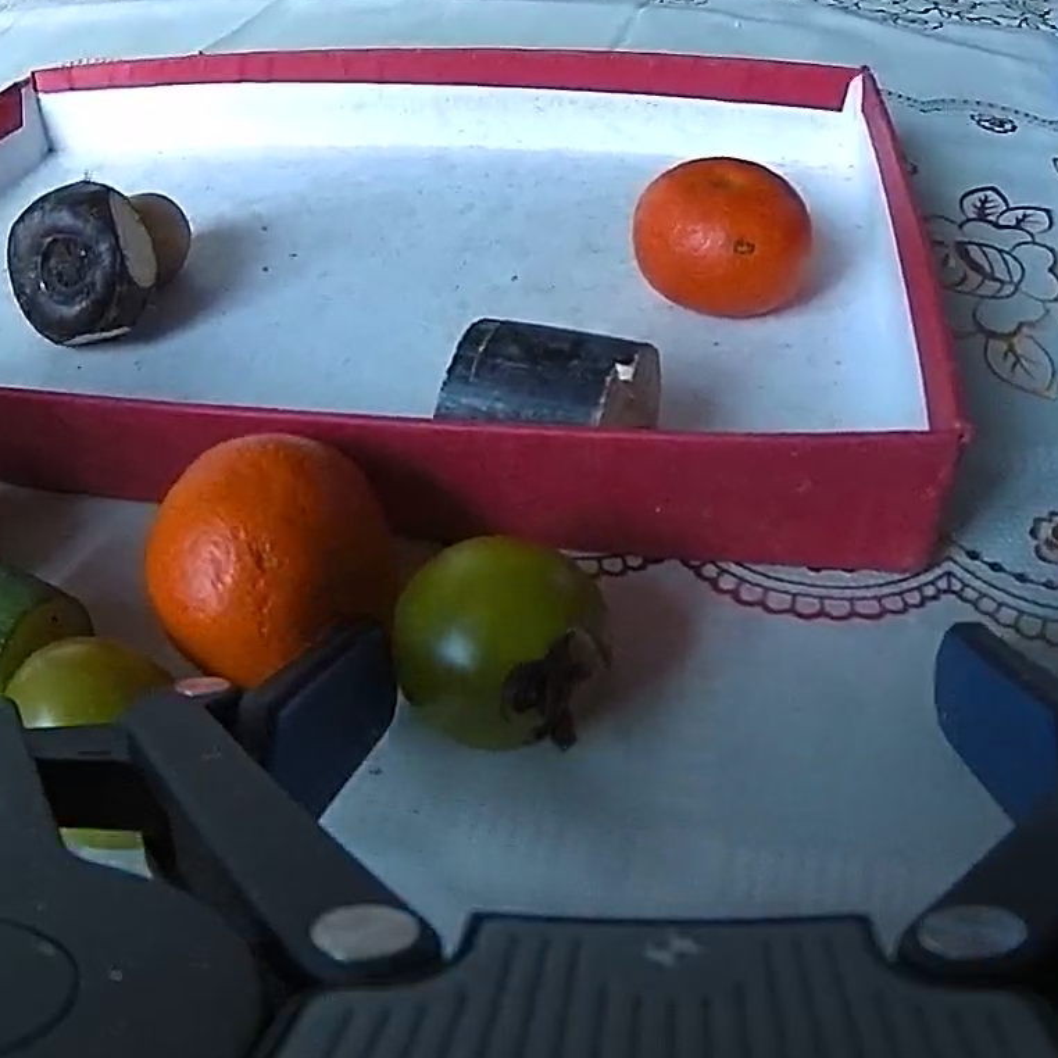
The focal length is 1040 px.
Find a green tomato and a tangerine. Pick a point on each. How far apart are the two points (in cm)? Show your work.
Green tomato: at (494, 629), depth ≈ 14.4 cm
Tangerine: at (718, 228), depth ≈ 24.4 cm
Offset across the image ≈ 8.1 cm
Depth offset = 24.4 − 14.4 = 10.0 cm
Straight-line distance = √(offset across the image² + depth offset²) = √(8.1² + 10.0²) = 12.9 cm
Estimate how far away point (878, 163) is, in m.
0.29
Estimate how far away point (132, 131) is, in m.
0.35
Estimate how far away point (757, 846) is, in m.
0.14
